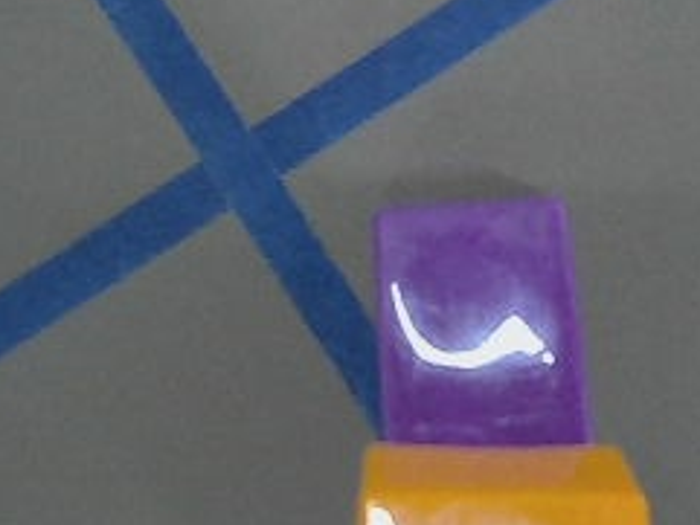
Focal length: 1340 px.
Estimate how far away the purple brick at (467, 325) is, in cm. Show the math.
Physical span ~ 3.1 cm
Edges: (378, 331), (578, 319)
Span in the image = sqrt((578 - 378)**2 + (331 - 319)**2) = 200 px
Distance from the camera = focal length * physical span / span in the image = 1340 * 3.1 / 200 = 20.8 cm
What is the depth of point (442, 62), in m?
0.235
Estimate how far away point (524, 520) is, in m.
0.146
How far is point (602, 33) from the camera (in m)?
0.234
